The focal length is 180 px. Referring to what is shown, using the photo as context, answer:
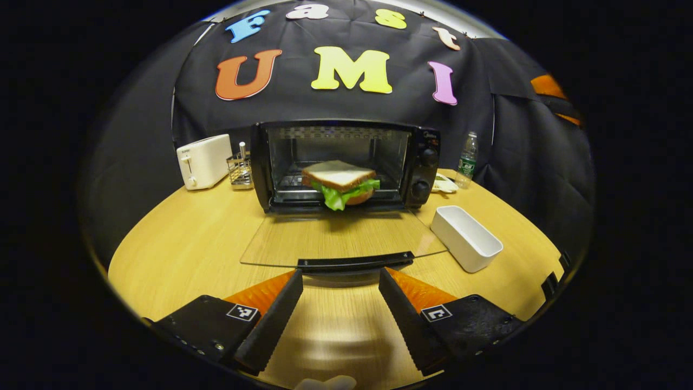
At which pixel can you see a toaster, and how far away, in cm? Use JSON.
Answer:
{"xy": [203, 161], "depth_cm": 34.2}

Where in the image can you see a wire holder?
(240, 168)

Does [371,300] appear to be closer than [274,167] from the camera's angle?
Yes

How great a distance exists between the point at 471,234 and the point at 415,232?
10.4 centimetres

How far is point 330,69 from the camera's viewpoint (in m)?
0.47

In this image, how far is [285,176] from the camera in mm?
348

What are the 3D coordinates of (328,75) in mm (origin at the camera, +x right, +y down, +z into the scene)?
(-57, -518, 481)

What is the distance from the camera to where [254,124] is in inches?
8.29

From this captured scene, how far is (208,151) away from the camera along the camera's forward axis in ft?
1.15

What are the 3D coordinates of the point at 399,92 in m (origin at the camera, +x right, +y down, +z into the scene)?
(0.222, -0.482, 0.542)

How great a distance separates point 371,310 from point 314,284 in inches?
2.97

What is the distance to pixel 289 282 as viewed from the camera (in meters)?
0.11

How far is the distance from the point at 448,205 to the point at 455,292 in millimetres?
257

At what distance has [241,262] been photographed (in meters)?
0.20

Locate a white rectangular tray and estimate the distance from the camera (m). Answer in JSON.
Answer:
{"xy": [465, 238], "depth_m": 0.189}

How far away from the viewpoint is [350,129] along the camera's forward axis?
0.829 ft

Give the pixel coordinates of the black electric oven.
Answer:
(347, 157)

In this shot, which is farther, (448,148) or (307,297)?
(448,148)

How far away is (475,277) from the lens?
0.17 metres

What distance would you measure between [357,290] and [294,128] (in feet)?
0.93

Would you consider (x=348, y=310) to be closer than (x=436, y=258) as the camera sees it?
Yes
